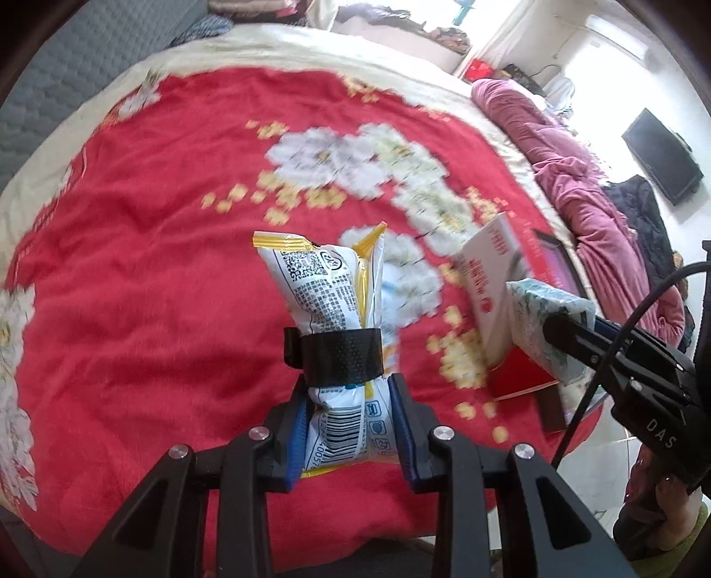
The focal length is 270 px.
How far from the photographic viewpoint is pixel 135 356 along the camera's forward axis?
149 mm

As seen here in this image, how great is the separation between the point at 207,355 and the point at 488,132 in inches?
39.12

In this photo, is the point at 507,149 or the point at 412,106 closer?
the point at 412,106

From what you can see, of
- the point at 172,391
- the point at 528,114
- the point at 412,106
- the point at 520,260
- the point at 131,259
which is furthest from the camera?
the point at 528,114

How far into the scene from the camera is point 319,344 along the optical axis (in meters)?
0.10

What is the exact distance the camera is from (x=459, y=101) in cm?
79.2

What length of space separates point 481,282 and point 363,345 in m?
0.22

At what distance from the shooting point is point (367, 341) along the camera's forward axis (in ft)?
0.32

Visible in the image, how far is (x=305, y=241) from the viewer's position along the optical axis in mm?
109

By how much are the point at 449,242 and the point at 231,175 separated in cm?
26.7

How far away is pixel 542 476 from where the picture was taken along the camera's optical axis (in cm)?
5.2

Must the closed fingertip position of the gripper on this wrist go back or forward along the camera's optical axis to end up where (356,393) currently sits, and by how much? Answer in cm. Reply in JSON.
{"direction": "back", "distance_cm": 3.7}

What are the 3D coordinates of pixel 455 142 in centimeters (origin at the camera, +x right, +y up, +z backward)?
(22.8, 37.4, -49.1)

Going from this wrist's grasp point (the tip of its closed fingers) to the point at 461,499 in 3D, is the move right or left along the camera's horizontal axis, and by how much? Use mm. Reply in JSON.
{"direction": "right", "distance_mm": 27}

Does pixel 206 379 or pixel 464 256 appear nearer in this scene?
pixel 206 379

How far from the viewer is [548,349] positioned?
0.13 metres

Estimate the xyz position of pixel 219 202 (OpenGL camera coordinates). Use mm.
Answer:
(-134, 108, -235)

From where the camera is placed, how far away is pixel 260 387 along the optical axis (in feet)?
0.59

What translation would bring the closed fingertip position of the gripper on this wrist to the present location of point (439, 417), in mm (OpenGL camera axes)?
(75, -58, -83)

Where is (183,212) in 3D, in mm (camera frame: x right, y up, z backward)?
(-167, 97, -219)

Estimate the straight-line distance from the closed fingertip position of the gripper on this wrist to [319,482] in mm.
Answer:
89

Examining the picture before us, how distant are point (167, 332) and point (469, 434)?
0.852 ft

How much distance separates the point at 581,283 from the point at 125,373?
64.8 cm

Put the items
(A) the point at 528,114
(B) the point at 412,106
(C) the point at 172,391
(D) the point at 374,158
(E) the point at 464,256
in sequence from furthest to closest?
(A) the point at 528,114
(B) the point at 412,106
(D) the point at 374,158
(E) the point at 464,256
(C) the point at 172,391

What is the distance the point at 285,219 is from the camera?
9.86 inches

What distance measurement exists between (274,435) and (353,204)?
10.34 inches

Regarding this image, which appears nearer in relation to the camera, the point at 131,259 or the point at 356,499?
the point at 356,499
